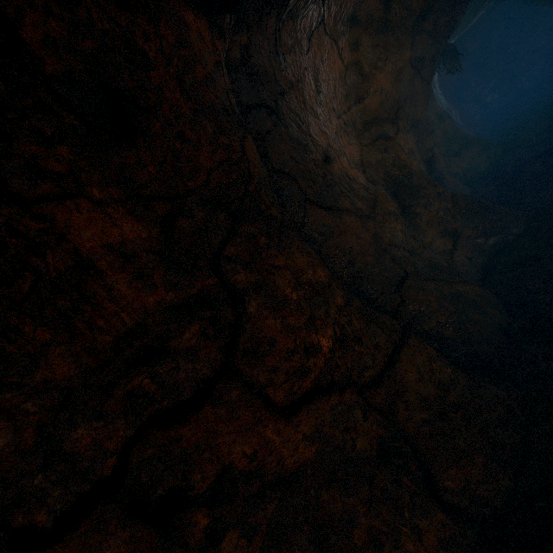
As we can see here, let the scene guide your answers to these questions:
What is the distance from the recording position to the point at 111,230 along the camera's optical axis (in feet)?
5.85

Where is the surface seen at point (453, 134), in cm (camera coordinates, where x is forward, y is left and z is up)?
(1034, -661, 532)

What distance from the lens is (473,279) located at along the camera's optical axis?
15.3 feet

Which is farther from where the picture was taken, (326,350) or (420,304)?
(420,304)

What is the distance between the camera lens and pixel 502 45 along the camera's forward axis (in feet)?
54.3

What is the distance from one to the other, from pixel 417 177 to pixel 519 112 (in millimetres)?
12394

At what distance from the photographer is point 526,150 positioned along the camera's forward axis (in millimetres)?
8609

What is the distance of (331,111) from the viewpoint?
4453mm

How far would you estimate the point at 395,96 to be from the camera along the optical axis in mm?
5809

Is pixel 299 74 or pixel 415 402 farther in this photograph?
pixel 299 74

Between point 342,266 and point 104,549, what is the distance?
3.25m

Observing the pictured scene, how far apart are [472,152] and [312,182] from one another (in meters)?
9.66

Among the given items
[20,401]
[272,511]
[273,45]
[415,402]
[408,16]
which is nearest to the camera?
[20,401]

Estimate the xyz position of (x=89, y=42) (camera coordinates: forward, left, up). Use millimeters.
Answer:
(1648, 1115, 1393)

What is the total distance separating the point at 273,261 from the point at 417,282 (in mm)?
2319

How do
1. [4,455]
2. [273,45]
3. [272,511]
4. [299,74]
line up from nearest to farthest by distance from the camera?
[4,455] < [272,511] < [273,45] < [299,74]

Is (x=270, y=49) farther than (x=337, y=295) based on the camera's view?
Yes

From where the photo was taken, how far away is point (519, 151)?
902 centimetres

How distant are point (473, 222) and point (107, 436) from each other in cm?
637

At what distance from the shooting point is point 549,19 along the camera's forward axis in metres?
15.3

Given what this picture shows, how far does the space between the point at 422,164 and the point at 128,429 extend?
8162mm

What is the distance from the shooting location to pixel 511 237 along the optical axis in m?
5.14

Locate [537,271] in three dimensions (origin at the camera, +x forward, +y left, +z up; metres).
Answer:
(3.84, -3.62, 0.07)
